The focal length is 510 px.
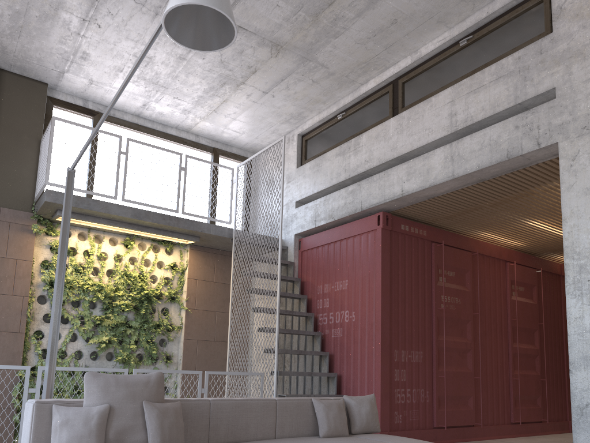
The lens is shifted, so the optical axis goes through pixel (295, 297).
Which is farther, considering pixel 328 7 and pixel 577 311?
pixel 328 7

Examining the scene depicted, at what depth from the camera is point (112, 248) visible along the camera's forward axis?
7.88 m

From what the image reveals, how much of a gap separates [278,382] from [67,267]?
3.68 metres

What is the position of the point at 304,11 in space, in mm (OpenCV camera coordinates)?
(109, -3286, 5815)

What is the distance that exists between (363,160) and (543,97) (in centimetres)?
253

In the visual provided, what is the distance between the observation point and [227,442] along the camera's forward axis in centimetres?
398

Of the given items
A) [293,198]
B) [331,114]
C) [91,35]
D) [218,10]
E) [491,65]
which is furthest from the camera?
[293,198]

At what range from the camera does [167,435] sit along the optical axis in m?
3.41

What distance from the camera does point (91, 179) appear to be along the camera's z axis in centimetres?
779

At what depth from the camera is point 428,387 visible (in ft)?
23.0

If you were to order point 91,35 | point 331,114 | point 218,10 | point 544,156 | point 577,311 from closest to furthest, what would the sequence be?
1. point 218,10
2. point 577,311
3. point 544,156
4. point 91,35
5. point 331,114

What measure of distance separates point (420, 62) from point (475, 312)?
3.72m

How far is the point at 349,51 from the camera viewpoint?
6507 millimetres

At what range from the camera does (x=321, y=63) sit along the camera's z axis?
6.78 metres

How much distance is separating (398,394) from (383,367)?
464mm

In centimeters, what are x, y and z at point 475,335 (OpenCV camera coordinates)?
(278, 59, 777)

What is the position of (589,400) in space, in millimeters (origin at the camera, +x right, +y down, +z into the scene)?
(2507, 876, 4306)

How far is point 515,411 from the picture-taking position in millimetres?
8100

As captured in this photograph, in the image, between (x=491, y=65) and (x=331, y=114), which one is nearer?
(x=491, y=65)

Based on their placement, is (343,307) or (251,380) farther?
(343,307)

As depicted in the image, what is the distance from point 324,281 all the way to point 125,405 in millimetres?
4690

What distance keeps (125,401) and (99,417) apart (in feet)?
0.64

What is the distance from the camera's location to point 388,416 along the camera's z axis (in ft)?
21.2
